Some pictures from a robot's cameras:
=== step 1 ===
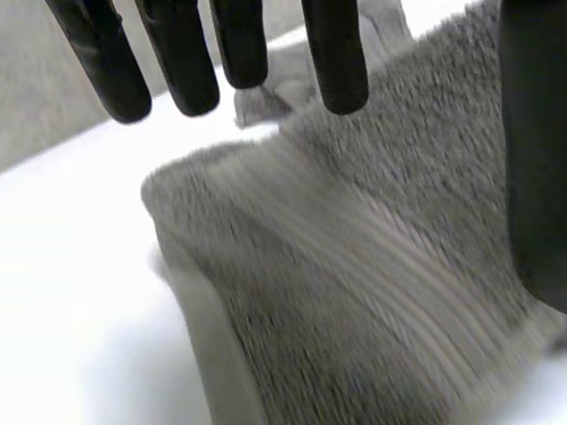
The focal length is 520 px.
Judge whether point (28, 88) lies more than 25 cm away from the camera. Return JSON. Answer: {"estimate": true}
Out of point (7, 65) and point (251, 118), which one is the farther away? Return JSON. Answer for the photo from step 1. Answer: {"estimate": "point (7, 65)"}
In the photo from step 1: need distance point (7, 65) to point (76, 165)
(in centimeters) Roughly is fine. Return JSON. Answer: {"estimate_cm": 16}
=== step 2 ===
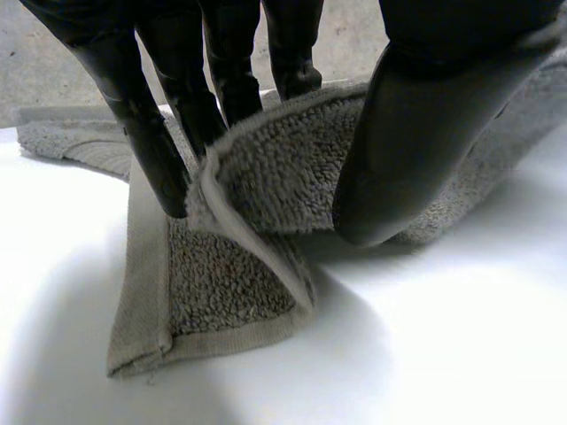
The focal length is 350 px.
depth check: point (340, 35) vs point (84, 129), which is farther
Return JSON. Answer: {"estimate": "point (340, 35)"}
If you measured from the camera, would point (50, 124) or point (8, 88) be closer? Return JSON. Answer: {"estimate": "point (50, 124)"}
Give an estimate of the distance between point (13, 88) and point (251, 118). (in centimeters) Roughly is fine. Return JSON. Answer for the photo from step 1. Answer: {"estimate_cm": 31}
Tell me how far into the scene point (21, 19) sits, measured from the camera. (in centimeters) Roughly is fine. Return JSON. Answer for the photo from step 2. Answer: {"estimate_cm": 49}
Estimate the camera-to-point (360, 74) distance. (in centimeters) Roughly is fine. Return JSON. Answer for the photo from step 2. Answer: {"estimate_cm": 87}
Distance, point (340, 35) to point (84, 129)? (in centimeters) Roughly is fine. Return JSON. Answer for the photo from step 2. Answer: {"estimate_cm": 67}
